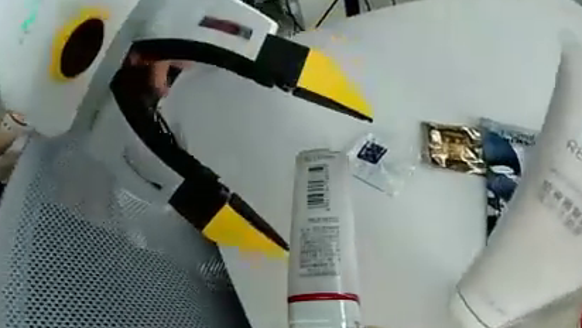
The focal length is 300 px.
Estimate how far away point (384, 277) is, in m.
0.211
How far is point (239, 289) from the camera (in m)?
0.221
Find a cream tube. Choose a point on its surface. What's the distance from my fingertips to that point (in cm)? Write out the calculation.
Where the fingertips would meet: at (351, 320), depth ≈ 12.8 cm
Cream tube: at (324, 300), depth ≈ 10.8 cm
Forward = object depth - fingertip depth = 10.8 - 12.8 = -2.0 cm
Right of the fingertips ≈ -1.2 cm
Down from the fingertips ≈ -1.7 cm
Distance = √(forward² + right² + down²) = √((-2.0)² + (-1.2)² + (-1.7)²) = 2.9 cm
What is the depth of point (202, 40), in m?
0.114
